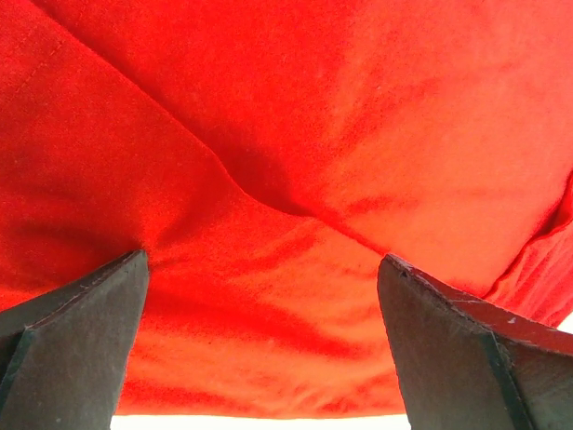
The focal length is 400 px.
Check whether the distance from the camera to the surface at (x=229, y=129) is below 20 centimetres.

Yes.

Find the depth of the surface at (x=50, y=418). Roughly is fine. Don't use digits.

Eight centimetres.

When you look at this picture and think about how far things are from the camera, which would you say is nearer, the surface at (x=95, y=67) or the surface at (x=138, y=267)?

The surface at (x=95, y=67).

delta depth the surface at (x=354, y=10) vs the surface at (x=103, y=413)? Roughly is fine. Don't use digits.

Four centimetres.

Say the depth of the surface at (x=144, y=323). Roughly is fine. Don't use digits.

Sixteen centimetres.

